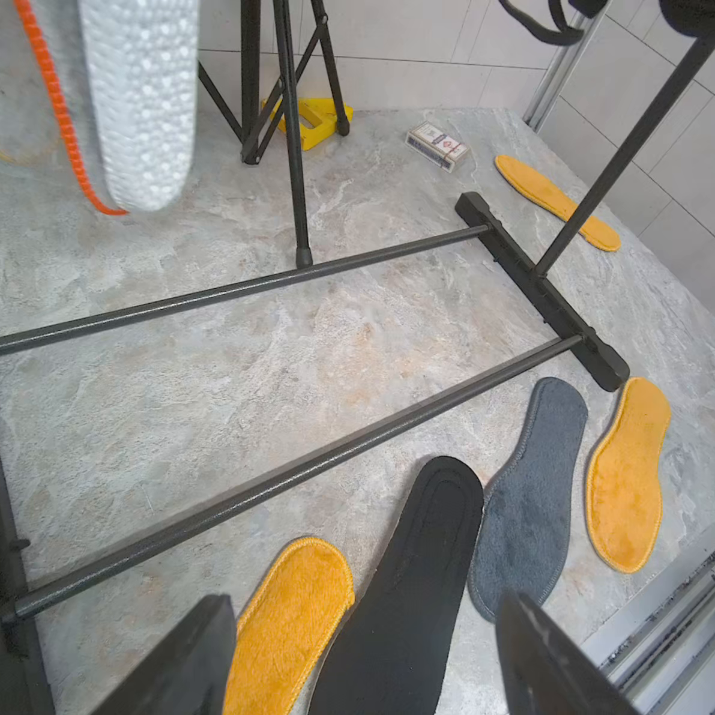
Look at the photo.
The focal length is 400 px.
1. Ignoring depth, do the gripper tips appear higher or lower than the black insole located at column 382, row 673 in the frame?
In the frame, the gripper tips appear higher than the black insole located at column 382, row 673.
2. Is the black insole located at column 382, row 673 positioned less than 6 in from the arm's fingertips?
No.
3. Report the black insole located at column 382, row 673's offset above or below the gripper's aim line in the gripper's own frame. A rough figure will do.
The gripper should go 8 in down.
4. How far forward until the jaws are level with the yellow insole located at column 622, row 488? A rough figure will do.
10 in.
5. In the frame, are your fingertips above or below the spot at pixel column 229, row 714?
The fingertips appear above the spot at pixel column 229, row 714 in the frame.
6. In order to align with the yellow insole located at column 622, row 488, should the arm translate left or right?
Going by the photo, right.
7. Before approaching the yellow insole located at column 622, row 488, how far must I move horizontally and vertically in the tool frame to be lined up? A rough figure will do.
Shift 10 in right and 7 in down.
